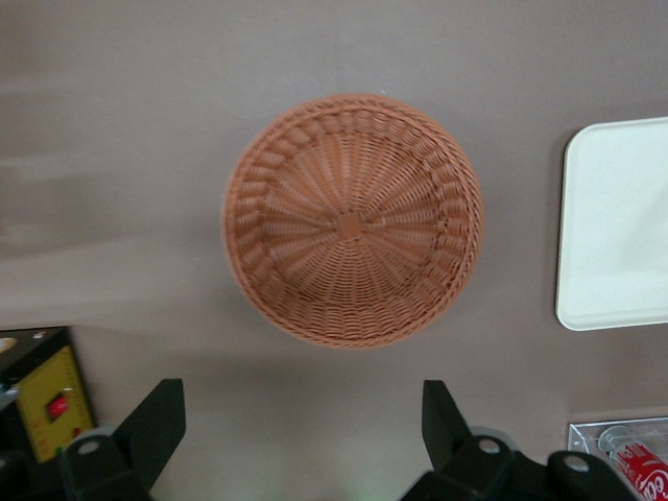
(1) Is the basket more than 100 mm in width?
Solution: yes
